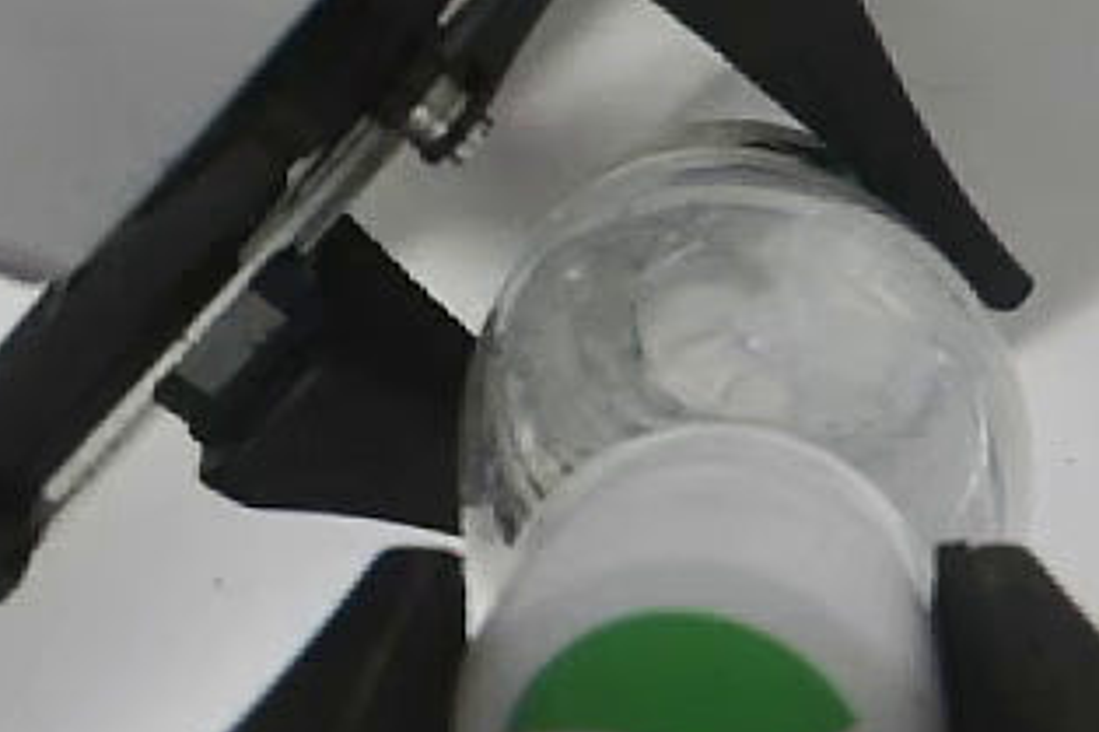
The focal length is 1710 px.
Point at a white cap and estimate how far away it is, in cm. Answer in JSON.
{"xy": [701, 723], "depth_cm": 10.2}
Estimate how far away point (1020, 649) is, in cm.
10.0
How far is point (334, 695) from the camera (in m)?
0.10
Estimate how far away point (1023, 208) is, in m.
0.28
